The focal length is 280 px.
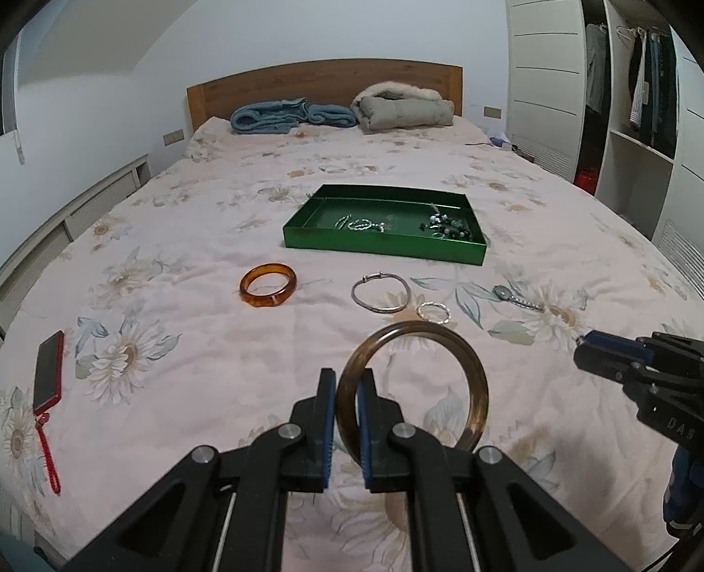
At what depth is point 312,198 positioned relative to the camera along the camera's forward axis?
527 millimetres

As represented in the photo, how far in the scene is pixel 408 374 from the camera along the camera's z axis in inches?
9.75

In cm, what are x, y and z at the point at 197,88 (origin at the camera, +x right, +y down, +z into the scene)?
(-101.2, -133.9, 133.1)

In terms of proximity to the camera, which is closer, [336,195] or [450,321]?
[450,321]

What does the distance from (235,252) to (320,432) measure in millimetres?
413

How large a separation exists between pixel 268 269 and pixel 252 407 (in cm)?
20.5

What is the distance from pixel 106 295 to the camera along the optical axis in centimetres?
36.6

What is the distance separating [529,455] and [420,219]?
1.389ft

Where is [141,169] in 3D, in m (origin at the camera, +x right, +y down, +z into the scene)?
(-1.549, -0.891, 1.538)

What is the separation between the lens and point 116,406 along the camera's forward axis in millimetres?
216

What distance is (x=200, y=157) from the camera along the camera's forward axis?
3.886ft

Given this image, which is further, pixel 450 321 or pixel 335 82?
pixel 335 82

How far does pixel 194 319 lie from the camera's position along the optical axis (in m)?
0.32

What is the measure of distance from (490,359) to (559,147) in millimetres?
1937

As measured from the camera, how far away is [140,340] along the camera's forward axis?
0.29 metres

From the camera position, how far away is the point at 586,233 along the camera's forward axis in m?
0.47

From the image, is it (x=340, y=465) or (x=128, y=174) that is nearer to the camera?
(x=340, y=465)

